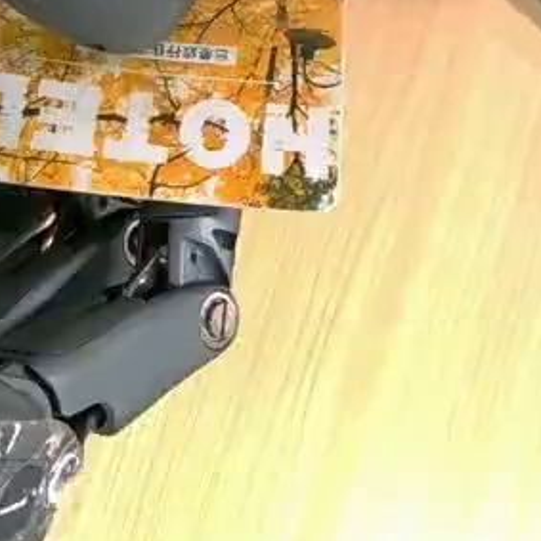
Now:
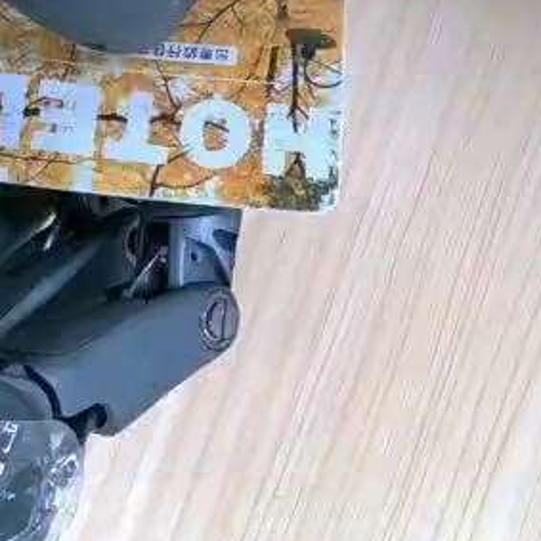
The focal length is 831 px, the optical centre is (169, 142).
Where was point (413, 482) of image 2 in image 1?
[273, 337]
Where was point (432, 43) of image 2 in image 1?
hidden
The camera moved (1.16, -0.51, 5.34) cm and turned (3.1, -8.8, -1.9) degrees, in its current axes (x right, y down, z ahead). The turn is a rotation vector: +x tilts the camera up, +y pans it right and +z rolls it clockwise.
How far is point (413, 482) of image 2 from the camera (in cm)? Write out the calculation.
Match in image 1: (273, 337)
Lens distortion: small
Corrected for the turn = (273, 337) rotated by (-3.1, 8.8, 1.9) degrees = (401, 398)
Parallax in y = 398 - 482 = -84 px
Pixels from centre = 398 - 142 = 256 px
Depth = (focal length * move down - pixels from centre * move ahead) / parallax = (831 * (-0.51) - 256 * 5.34) / (-84) = (-423.81 - 1367.04) / (-84) = -1790.85 / (-84) = 21.3 cm
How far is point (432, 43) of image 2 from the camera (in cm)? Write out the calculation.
Match in image 1: hidden, so can't triangulate
Estimated depth ≈ 20.4 cm
